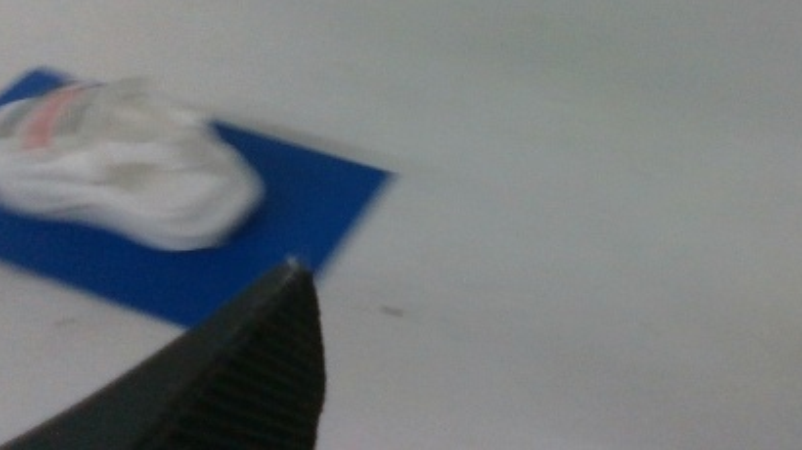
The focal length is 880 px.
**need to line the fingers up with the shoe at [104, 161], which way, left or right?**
Left.

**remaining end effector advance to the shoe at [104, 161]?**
Around 8.3 in.

